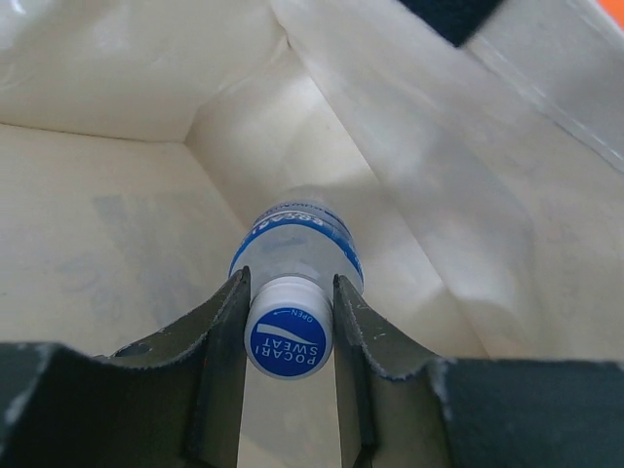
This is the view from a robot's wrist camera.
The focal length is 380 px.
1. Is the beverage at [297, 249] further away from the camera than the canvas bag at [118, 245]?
No
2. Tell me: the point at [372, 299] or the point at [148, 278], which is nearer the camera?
That's the point at [148, 278].
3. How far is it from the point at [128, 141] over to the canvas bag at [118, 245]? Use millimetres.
It's about 93 mm.
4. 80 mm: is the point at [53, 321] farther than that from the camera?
Yes
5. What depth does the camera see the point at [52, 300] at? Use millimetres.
Around 155 mm.
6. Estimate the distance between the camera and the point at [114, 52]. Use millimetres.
The point at [114, 52] sits about 174 mm away.
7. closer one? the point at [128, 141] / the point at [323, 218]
Should be the point at [323, 218].
